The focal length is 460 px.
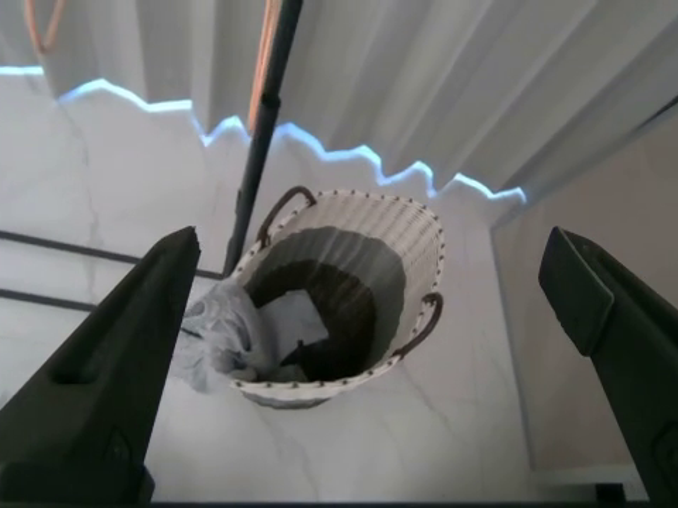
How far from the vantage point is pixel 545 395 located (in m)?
1.234

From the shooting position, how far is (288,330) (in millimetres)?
1151

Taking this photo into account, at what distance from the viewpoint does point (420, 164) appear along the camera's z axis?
154.3 cm

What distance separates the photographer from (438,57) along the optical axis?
3.749 ft

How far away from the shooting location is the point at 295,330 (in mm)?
1157

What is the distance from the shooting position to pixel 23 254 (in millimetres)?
1074

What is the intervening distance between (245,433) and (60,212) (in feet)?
2.379

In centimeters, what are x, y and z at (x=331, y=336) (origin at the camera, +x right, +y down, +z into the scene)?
(-2.3, 21.3, 118.1)

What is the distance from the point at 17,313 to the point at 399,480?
3.199 feet

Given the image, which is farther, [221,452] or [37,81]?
[37,81]

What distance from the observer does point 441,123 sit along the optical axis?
52.27 inches

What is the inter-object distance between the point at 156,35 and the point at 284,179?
1.673ft

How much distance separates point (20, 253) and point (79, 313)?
0.690 ft

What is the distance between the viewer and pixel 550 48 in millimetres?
1077

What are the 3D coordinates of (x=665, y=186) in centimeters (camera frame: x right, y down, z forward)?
(75.9, -15.6, 105.3)

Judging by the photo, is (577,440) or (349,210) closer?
(349,210)

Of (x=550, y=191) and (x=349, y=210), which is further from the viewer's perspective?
(x=550, y=191)

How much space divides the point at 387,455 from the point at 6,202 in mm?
1136

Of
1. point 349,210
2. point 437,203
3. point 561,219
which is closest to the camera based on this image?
point 349,210

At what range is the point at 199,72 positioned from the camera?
1219 mm

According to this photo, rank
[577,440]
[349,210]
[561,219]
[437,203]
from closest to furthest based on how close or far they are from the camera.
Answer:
1. [349,210]
2. [577,440]
3. [561,219]
4. [437,203]

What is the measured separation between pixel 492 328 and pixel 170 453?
944 mm

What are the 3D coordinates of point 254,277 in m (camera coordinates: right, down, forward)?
(-0.174, 0.047, 0.935)
